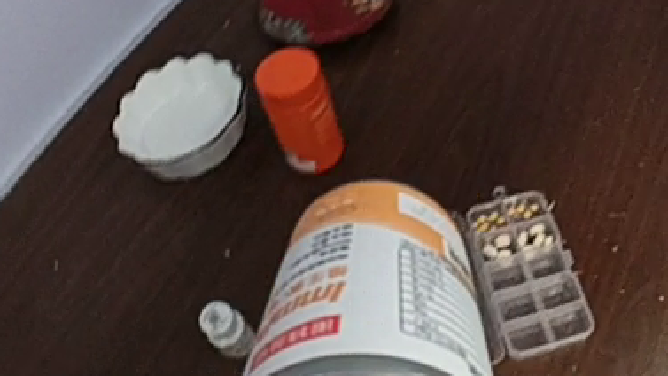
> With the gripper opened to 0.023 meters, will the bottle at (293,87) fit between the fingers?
no
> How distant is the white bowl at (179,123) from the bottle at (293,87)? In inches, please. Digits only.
7.6
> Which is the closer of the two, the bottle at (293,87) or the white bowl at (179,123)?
bottle
